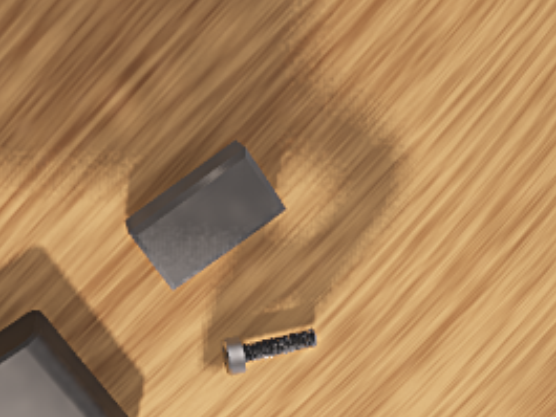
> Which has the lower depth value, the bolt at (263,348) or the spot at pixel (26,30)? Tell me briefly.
The spot at pixel (26,30) is nearer the lens.
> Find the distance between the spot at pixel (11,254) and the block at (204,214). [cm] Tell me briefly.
4.7 cm
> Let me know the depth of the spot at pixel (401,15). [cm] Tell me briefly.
Roughly 16.7 cm.
